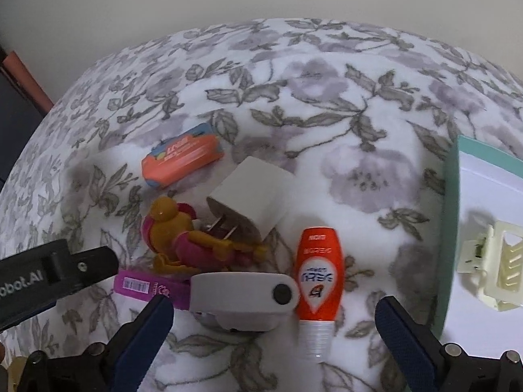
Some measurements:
(1) Listing the white plug adapter and the teal-rimmed box lid by position from left to right, someone accidentally reversed the order. Which ended up last, the teal-rimmed box lid or the white plug adapter?
Solution: the white plug adapter
(2) Should the camera pan right to bring the teal-rimmed box lid to the centre of the shot?
Solution: yes
(3) Is it wrong to say that the brown toy dog sits left of the orange tube from the camera's point of view?
Solution: no
(4) Which side edge of the frame is the pink flat case at (146,286) closest to: left or right?
Solution: left
(5) To swap the brown toy dog and the orange tube, which way should someone at the camera slide the brown toy dog, right or left?
Solution: right
